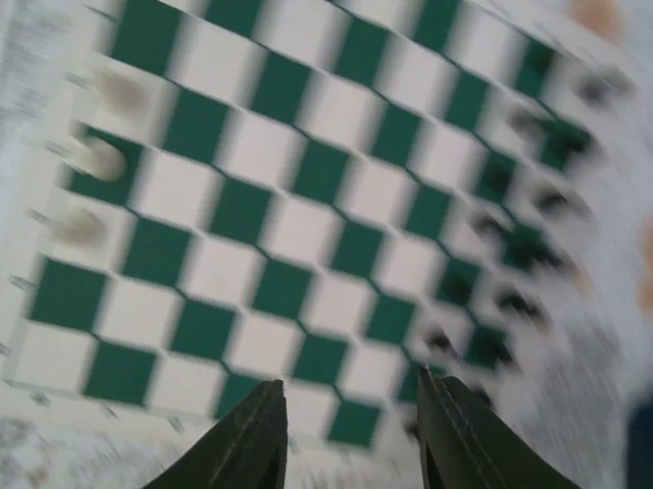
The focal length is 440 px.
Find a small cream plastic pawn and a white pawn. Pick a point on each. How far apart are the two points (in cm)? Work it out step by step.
Small cream plastic pawn: pixel (100, 160), depth ≈ 23.3 cm
White pawn: pixel (79, 229), depth ≈ 23.5 cm
Difference in the image plane ≈ 3.9 cm
Depth difference = 23.5 - 23.3 = 0.2 cm
Total distance = √(difference in the image plane² + depth difference²) = √(3.9² + 0.2²) = 3.9 cm
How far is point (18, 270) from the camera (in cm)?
23.2
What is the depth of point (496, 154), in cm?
28.5
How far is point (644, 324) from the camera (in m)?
0.335
